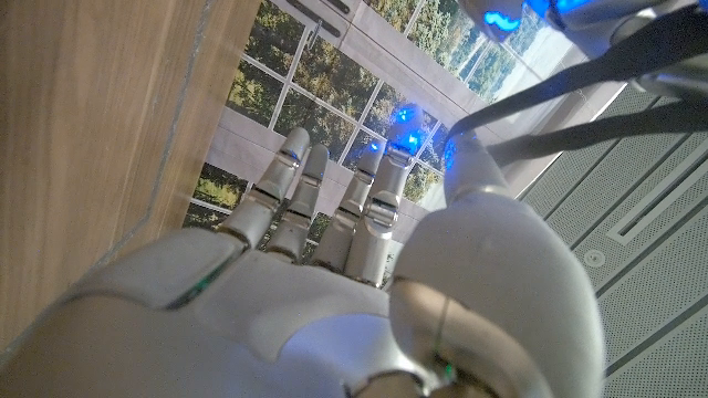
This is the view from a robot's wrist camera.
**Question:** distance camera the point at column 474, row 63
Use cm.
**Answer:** Roughly 62.3 cm.

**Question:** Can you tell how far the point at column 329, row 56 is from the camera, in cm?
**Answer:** I'd say 57.0 cm.

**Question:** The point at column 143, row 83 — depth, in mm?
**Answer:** 246 mm, roughly.

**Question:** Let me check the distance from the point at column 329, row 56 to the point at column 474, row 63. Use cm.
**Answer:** approx 36.2 cm

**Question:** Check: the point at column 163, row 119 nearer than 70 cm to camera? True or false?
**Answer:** true

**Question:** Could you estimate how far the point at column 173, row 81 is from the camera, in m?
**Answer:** Roughly 0.300 m.

